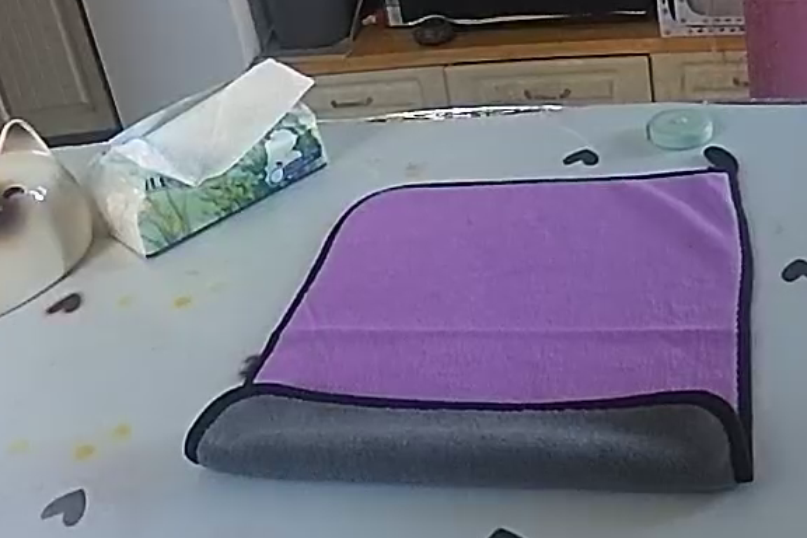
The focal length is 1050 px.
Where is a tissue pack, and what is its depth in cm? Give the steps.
Location: (226, 147)
Edges: (101, 213), (306, 106)
Span in the image = √((306 - 101)² + (213 - 106)²) = 231 px
True span ≈ 18.3 cm
Depth = focal length × true span / span in the image = 1050 × 18.3 / 231 = 83.2 cm
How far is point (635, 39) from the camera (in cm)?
227.1
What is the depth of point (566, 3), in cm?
232.4
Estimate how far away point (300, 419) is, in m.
0.564
